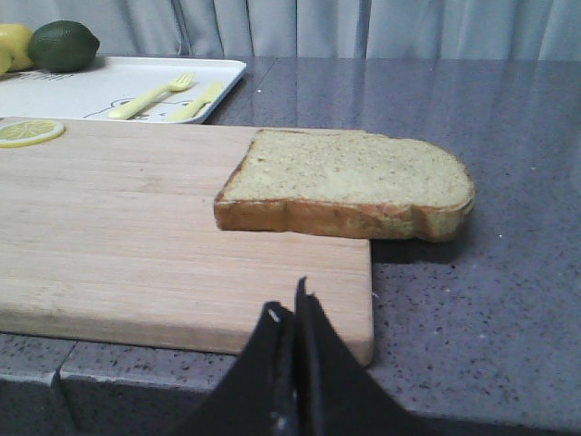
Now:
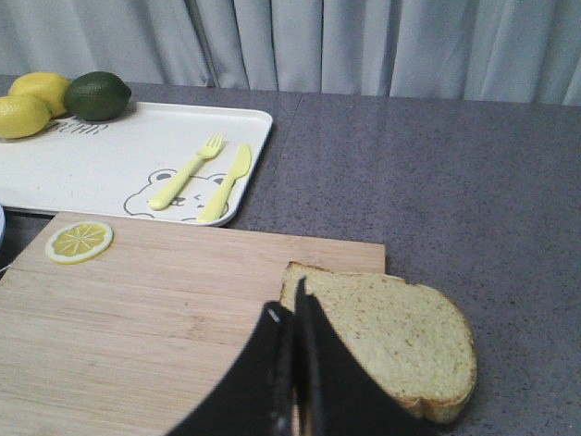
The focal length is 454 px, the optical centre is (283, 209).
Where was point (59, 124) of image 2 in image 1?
[22, 74]
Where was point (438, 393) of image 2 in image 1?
[432, 203]
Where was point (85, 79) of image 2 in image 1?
[51, 26]
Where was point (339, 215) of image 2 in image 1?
[317, 124]
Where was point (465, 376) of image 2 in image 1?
[462, 193]
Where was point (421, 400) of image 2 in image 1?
[412, 207]
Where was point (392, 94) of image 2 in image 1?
[368, 57]
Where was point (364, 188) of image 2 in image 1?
[343, 108]
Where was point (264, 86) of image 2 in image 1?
[239, 50]
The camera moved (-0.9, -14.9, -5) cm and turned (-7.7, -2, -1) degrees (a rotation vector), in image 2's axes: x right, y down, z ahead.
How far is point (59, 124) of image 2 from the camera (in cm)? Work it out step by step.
In image 1: (22, 74)
Lens distortion: small
With the camera's turn undone = (22, 74) rotated by (7.7, 2, 1) degrees = (33, 3)
Disparity in y = 3 − 124 = -121 px
Pixels from centre = 3 − 209 = -206 px
Depth = (focal length × move down − pixels from centre × move ahead) ÷ disparity = (454 × (-14.9) − (-206) × (-5)) ÷ (-121) = (-6764.6 − 1030) ÷ (-121) = -7794.6 ÷ (-121) = 64.4 cm
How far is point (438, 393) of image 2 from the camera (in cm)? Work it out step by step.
In image 1: (432, 203)
Lens distortion: small
With the camera's turn undone = (432, 203) rotated by (7.7, 2, 1) degrees = (452, 144)
Disparity in y = 144 − 393 = -249 px
Pixels from centre = 144 − 209 = -65 px
Depth = (focal length × move down − pixels from centre × move ahead) ÷ disparity = (454 × (-14.9) − (-65) × (-5)) ÷ (-249) = (-6764.6 − 325) ÷ (-249) = -7089.6 ÷ (-249) = 28.5 cm
